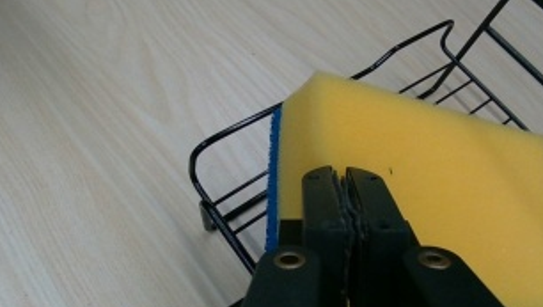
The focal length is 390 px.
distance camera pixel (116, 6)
About 28.5 cm
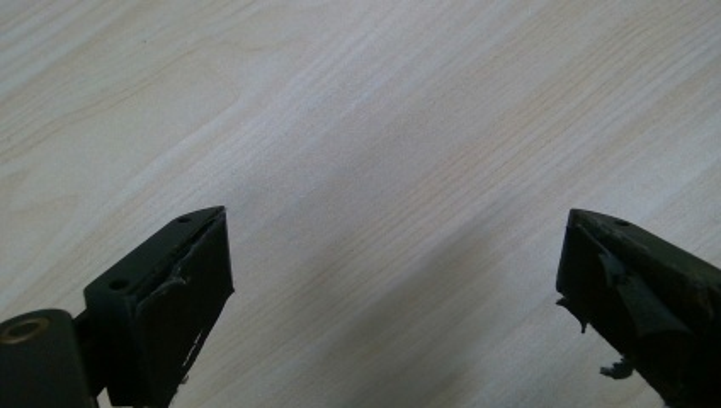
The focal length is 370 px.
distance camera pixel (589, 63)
About 13.2 cm
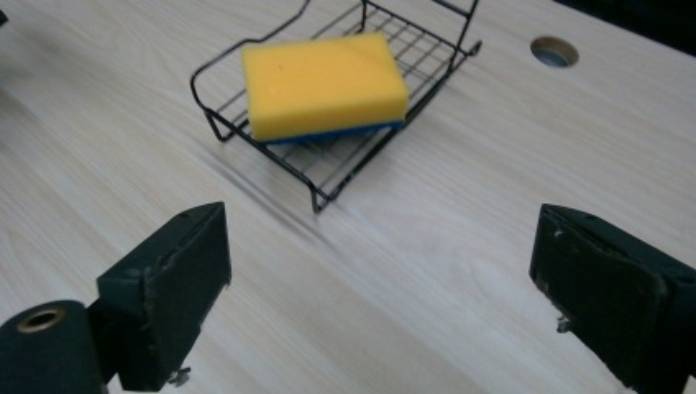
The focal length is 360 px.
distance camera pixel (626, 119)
About 32.5 cm
